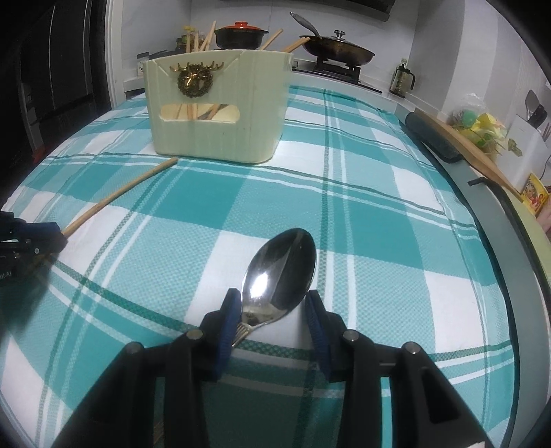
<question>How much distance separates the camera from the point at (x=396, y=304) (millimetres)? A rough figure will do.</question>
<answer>approximately 130mm</answer>
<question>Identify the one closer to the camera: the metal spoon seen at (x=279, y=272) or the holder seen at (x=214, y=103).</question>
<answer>the metal spoon</answer>
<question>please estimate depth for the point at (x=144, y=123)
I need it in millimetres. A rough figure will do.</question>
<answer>approximately 298mm</answer>
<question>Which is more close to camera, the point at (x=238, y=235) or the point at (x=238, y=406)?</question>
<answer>the point at (x=238, y=406)</answer>
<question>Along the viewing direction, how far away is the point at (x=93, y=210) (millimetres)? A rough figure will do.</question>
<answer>approximately 151mm</answer>
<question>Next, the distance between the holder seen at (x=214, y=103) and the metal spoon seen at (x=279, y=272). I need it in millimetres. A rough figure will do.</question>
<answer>approximately 170mm</answer>
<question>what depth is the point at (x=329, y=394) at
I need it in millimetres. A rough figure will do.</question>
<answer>approximately 92mm</answer>
